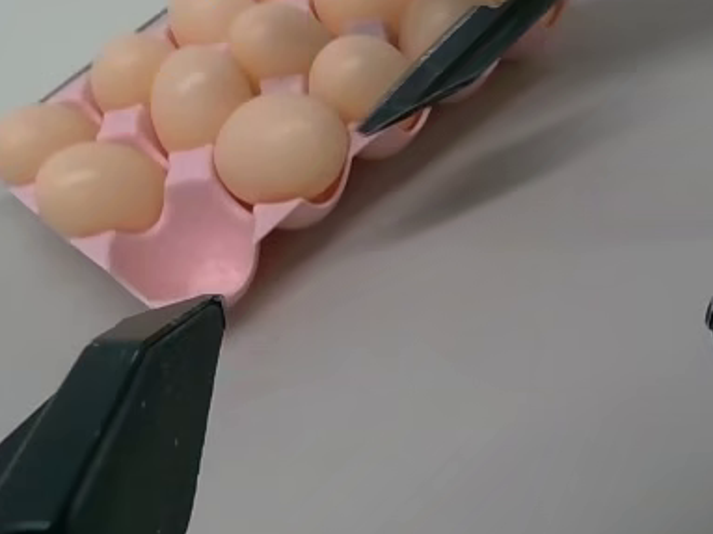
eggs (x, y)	[282, 147]
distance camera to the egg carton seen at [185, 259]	26 cm.
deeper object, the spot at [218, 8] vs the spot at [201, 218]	The spot at [218, 8].
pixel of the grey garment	No grey garment in view.
